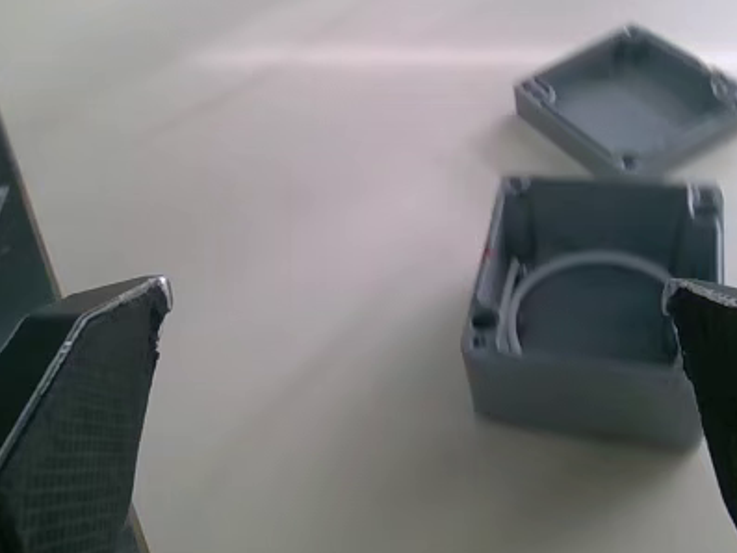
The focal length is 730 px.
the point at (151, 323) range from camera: 9.9 cm
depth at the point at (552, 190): 24.2 cm
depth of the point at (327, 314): 28.0 cm
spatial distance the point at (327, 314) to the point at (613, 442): 11.3 cm
